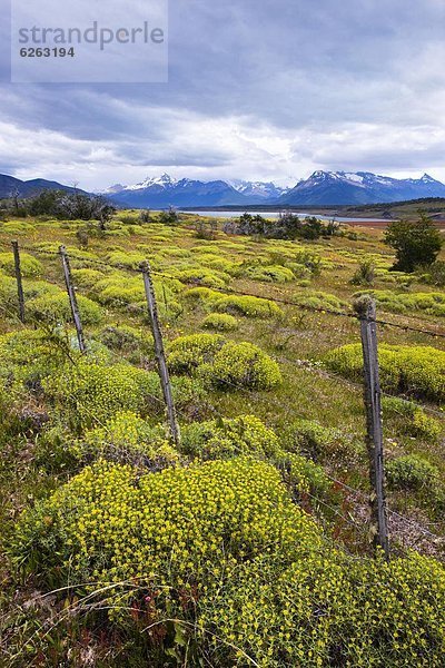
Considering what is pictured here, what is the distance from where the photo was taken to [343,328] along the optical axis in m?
15.7

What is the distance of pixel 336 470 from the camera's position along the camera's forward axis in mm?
6367

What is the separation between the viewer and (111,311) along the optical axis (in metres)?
15.0

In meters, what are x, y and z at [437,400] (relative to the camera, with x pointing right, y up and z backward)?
(5.41, -1.66, -9.99)

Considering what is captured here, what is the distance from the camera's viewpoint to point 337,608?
130 inches

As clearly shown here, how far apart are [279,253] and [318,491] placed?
3736cm

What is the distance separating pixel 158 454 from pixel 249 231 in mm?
64121

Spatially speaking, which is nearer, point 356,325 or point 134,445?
point 134,445

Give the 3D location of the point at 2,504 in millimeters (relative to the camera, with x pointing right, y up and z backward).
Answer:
(-2589, -2012, -4684)

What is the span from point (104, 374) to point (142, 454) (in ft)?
7.41

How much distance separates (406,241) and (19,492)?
3913cm

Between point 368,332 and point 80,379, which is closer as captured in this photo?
point 368,332

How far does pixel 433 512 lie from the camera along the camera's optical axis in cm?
567

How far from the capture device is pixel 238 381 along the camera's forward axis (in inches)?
360

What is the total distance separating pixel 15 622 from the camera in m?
3.43

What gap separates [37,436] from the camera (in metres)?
5.75

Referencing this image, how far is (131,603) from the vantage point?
3469 millimetres

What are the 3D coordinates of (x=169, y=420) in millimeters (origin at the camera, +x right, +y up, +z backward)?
(-784, -1279, -5895)

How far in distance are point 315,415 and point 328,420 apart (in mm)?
284

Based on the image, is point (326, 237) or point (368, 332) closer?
point (368, 332)

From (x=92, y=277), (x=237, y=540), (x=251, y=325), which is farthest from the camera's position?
(x=92, y=277)

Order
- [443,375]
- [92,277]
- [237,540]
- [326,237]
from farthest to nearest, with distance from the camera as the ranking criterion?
[326,237] → [92,277] → [443,375] → [237,540]

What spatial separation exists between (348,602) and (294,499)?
165 cm
